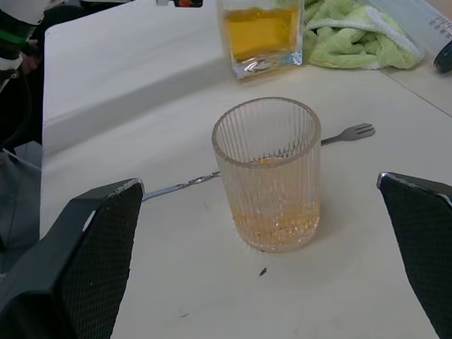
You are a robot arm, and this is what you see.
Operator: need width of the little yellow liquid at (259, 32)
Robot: Somewhere near 0.050m.
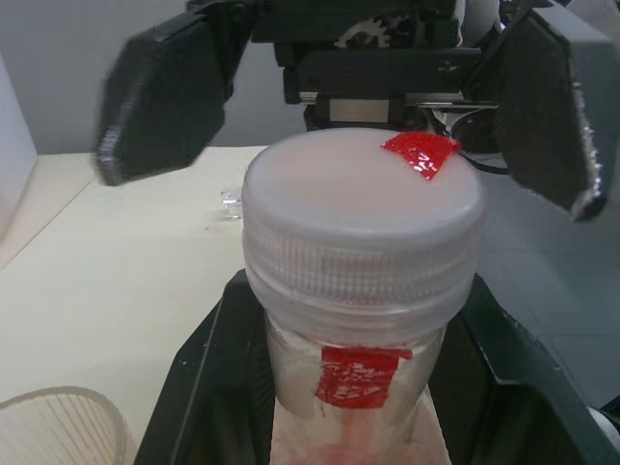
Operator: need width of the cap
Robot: Somewhere near 0.035m.
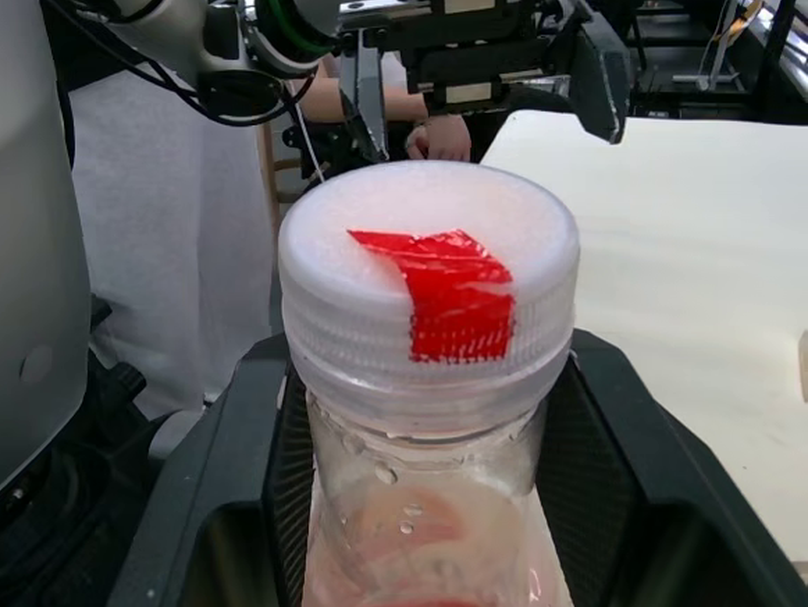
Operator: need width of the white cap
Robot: Somewhere near 0.034m.
